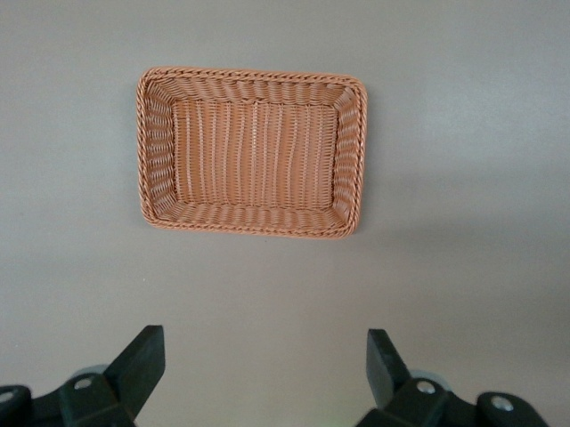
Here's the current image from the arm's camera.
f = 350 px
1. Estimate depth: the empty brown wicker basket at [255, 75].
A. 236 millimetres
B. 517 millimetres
B. 517 millimetres
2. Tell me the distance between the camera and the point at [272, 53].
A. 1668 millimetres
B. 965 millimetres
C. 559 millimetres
C. 559 millimetres
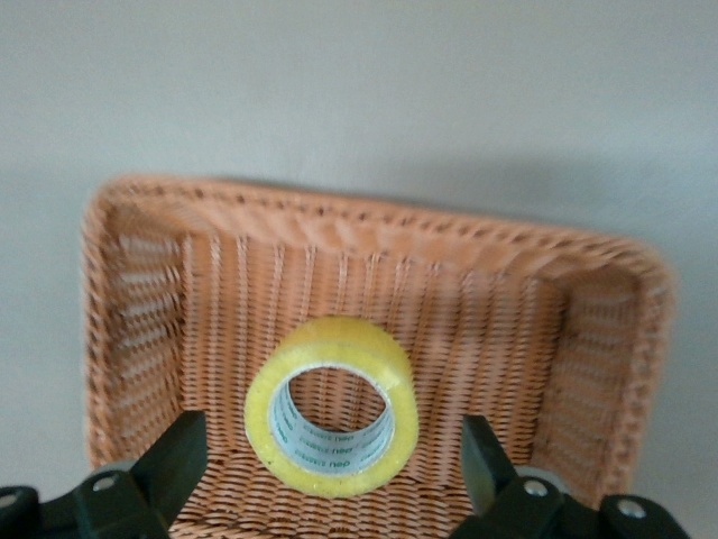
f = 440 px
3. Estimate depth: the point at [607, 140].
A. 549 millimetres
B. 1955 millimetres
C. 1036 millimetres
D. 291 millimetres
D. 291 millimetres
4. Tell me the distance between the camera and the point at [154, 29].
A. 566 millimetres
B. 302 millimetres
B. 302 millimetres
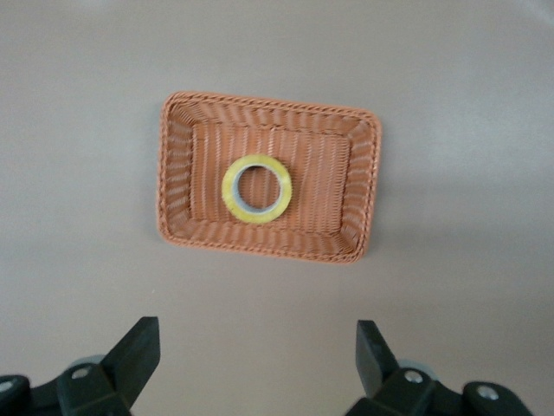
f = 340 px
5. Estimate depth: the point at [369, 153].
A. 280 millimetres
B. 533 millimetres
B. 533 millimetres
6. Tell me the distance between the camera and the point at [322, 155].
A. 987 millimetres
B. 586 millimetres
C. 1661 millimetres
B. 586 millimetres
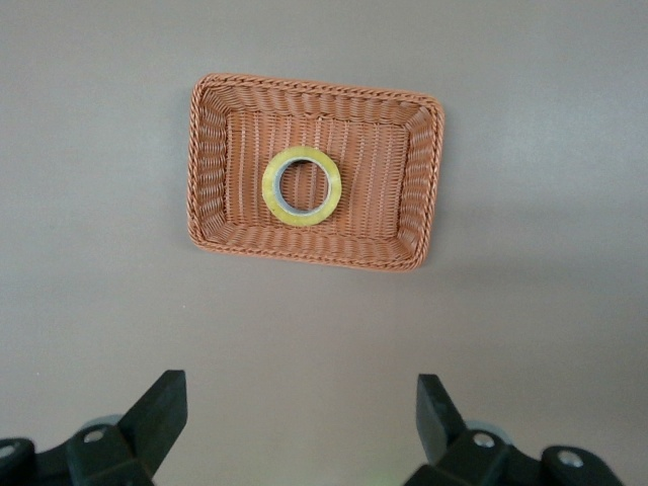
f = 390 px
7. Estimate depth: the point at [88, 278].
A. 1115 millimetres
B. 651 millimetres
B. 651 millimetres
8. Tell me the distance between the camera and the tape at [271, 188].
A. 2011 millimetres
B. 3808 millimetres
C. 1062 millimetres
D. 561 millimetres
D. 561 millimetres
